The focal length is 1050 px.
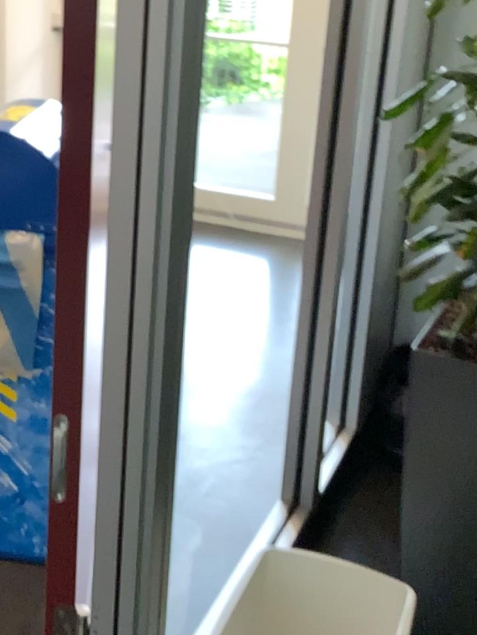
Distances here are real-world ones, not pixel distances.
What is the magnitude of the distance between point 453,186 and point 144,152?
0.86m

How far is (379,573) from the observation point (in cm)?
232

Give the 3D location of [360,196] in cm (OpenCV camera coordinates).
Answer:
(29, -29, 254)

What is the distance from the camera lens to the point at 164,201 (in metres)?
1.43

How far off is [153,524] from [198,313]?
1.37 metres

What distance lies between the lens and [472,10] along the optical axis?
2488 millimetres

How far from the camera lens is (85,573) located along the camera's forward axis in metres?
1.70

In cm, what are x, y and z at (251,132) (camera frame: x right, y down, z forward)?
(3, -45, 254)

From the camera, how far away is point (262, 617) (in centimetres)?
225

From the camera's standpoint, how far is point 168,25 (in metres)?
1.33

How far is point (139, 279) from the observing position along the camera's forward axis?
4.93 feet

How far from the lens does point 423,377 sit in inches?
85.6

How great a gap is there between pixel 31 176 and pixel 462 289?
94 centimetres

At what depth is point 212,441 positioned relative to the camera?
3098 mm

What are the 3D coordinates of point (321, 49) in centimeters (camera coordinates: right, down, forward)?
(19, -62, 240)
